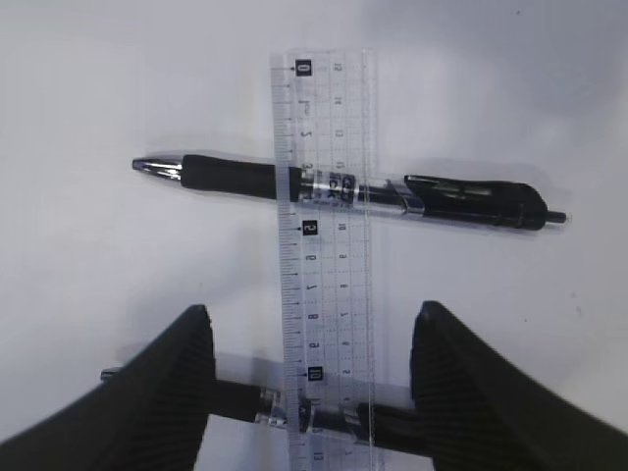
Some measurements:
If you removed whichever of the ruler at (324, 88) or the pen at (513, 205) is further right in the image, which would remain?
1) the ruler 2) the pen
1
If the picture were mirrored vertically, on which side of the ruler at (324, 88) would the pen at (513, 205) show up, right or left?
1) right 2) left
1
